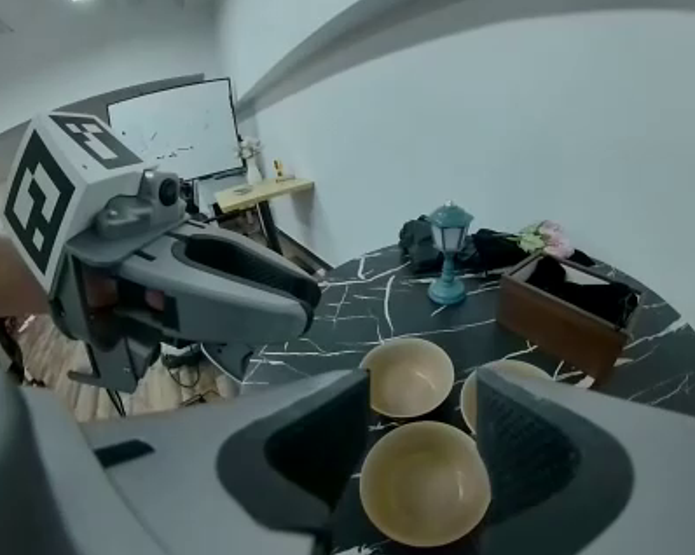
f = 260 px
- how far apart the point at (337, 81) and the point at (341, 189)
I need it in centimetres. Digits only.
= 56.6
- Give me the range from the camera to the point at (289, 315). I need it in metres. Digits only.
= 0.146
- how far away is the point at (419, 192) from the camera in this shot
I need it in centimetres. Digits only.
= 92.6
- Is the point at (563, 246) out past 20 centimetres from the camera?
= yes
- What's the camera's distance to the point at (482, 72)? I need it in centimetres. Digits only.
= 51.7
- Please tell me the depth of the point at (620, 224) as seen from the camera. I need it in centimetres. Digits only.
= 38.0
